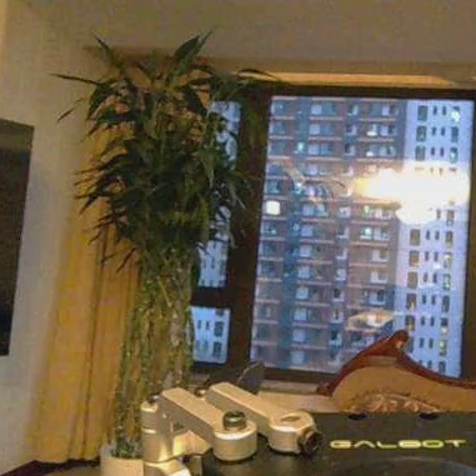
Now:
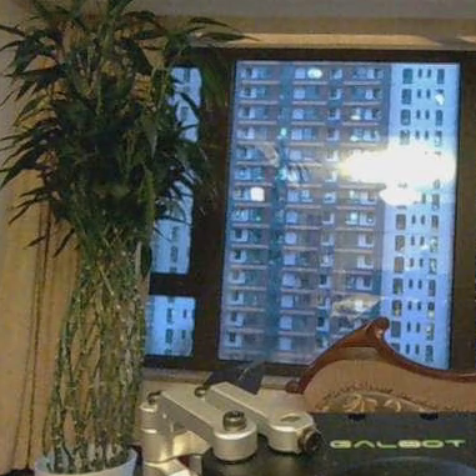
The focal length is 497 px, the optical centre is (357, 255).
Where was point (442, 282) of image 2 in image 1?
[455, 299]
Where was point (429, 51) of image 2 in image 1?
[444, 90]
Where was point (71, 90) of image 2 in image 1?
[141, 131]
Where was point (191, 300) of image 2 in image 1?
[226, 311]
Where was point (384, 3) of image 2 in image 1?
[407, 51]
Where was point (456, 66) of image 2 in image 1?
[470, 103]
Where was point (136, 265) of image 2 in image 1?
[188, 280]
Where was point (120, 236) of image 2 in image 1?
[177, 255]
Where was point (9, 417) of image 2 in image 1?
[69, 412]
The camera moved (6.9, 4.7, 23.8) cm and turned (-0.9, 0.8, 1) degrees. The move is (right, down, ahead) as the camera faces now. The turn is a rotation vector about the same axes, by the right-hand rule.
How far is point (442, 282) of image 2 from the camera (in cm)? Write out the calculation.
Same point in image 1: (455, 299)
Lens distortion: small
Without the rotation = (455, 299) rotated by (0.9, -0.8, -1) degrees = (448, 289)
Disparity in y = 289 - 282 = 7 px, too small to triangulate
Estimated depth ≈ 237.0 cm
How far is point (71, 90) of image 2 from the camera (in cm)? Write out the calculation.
Same point in image 1: (141, 131)
Lens distortion: small
Without the rotation = (141, 131) rotated by (0.9, -0.8, -1) degrees = (130, 126)
Disparity in x = 130 - 71 = 59 px
Pixels from centre = 130 - 357 = -227 px
Depth = (focal length · move right - pixels from centre · move ahead) / disparity = (497 · 6.9 - (-227) · 23.8) / 59 = (3429.3 - (-5402.6)) / 59 = 8831.9 / 59 = 149.7 cm
